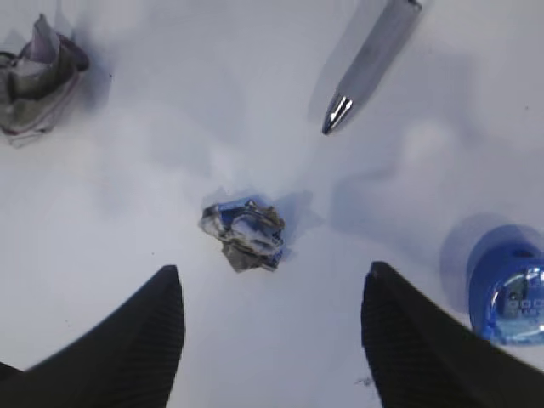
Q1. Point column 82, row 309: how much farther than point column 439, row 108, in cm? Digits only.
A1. 4.0

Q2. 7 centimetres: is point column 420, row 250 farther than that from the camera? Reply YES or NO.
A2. YES

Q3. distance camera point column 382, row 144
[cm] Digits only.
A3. 17.1

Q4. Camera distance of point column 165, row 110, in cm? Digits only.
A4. 17.6

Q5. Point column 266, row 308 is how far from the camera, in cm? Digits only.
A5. 19.5

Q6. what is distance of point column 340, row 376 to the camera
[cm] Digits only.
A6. 20.1

